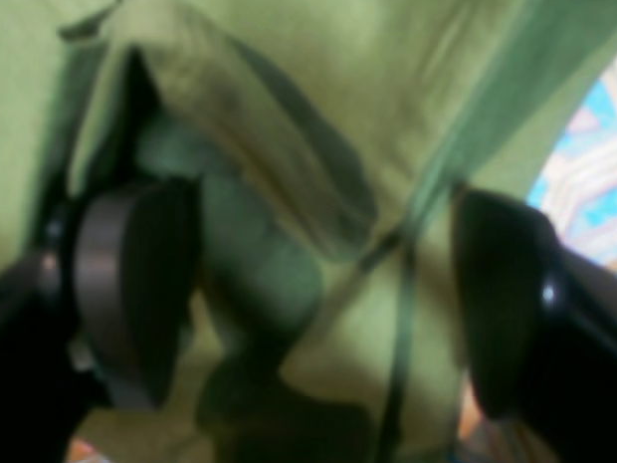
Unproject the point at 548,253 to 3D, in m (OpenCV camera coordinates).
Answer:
(0.034, 0.003, 0.078)

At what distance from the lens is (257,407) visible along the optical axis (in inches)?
4.64

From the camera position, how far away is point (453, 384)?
10.8 cm

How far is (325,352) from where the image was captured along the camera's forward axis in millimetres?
111

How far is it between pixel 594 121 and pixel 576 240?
26 mm

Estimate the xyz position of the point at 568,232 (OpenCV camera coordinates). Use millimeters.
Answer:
(57, 0, 120)

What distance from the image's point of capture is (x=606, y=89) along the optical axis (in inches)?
4.54

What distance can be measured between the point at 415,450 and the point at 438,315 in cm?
2.9

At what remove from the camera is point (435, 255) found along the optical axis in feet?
0.346

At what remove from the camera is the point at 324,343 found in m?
0.111

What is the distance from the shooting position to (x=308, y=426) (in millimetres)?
114

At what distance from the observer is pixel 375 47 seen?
10.3 cm

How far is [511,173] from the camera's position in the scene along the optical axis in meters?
0.108

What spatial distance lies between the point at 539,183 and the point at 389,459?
0.221 ft

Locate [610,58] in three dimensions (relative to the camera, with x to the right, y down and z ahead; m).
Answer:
(0.061, -0.035, 0.110)
